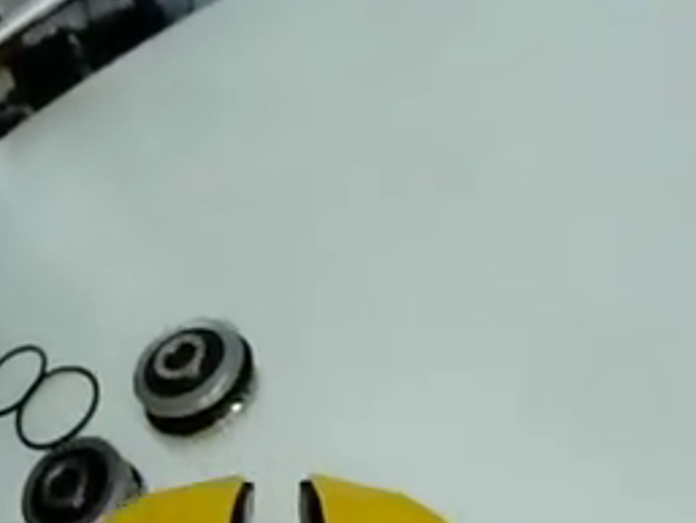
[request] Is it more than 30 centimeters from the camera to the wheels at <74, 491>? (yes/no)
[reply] No.
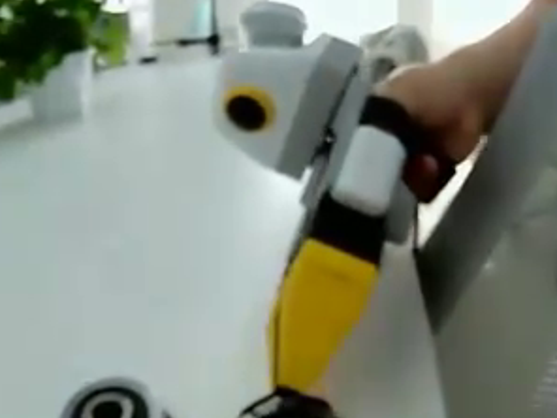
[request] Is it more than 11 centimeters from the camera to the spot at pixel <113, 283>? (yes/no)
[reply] Yes.
